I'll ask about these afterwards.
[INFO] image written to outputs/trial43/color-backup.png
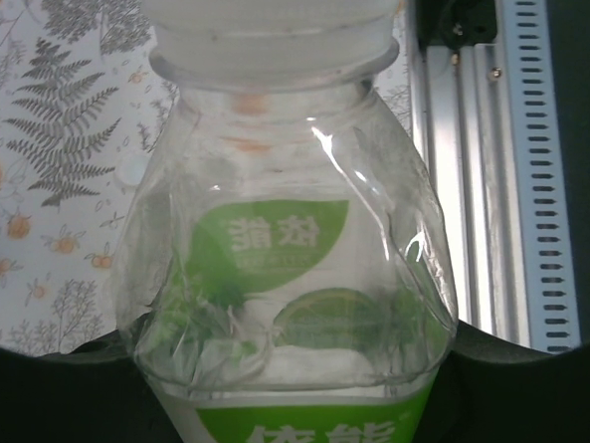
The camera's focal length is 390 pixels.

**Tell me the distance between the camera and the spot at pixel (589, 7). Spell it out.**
thirty-six centimetres

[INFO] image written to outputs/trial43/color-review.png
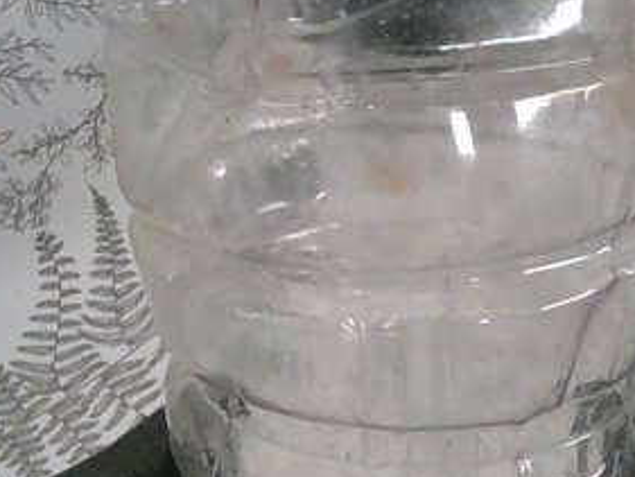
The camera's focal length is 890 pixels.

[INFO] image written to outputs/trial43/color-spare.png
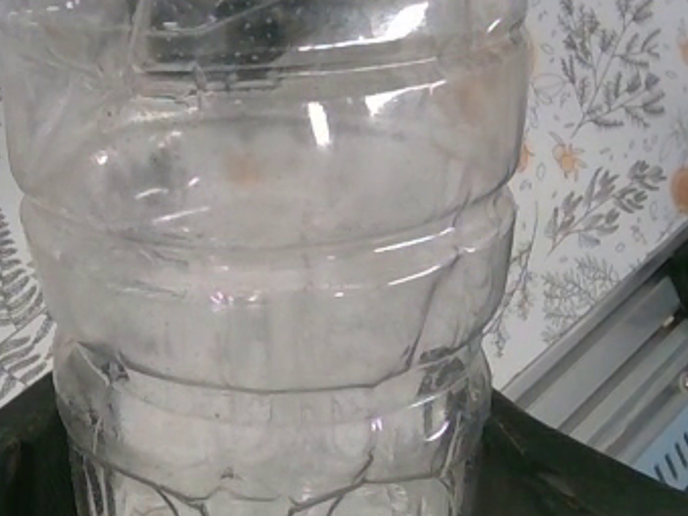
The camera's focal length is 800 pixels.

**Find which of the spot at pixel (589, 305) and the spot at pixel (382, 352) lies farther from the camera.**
the spot at pixel (589, 305)

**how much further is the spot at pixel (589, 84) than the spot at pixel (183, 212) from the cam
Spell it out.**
forty centimetres

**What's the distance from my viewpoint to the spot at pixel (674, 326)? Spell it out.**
fifty centimetres

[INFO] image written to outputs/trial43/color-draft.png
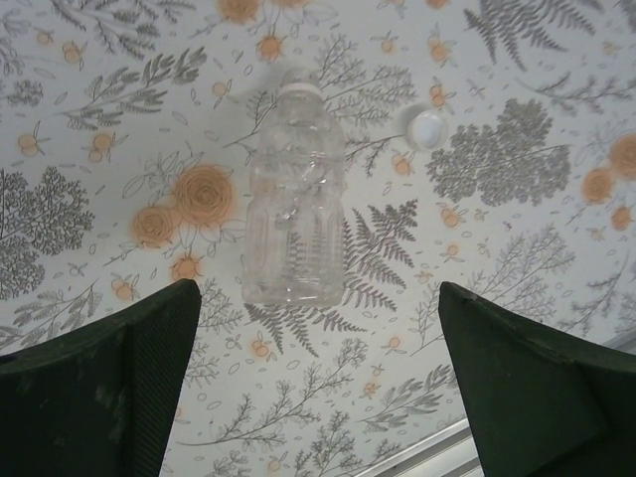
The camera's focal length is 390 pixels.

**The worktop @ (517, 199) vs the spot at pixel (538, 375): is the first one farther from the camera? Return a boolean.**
true

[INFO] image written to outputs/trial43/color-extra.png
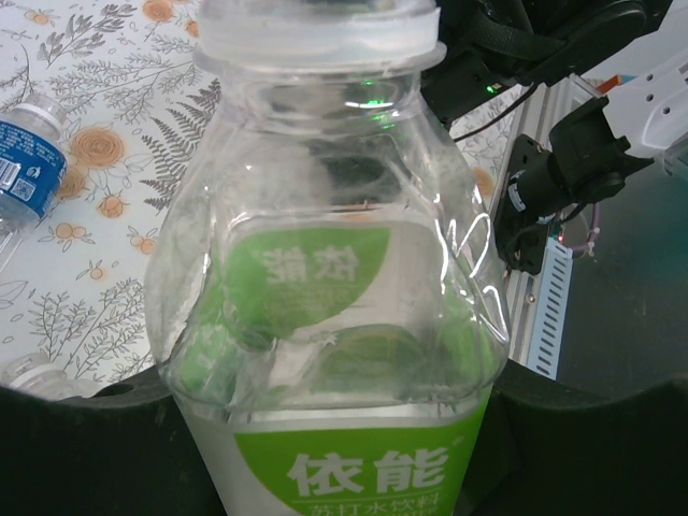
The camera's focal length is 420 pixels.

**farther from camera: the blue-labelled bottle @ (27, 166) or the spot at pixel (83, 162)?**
the spot at pixel (83, 162)

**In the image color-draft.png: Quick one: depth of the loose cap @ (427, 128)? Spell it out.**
thirty centimetres

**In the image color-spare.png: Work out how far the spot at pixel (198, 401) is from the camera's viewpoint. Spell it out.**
nine centimetres

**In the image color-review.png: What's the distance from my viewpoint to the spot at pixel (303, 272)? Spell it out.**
nine centimetres

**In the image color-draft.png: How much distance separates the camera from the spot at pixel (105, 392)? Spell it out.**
nine centimetres

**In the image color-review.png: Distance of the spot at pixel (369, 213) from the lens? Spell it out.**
nine centimetres

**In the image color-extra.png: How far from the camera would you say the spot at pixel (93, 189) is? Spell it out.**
thirty-four centimetres

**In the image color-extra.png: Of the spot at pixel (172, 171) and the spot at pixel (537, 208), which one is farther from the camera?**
the spot at pixel (537, 208)

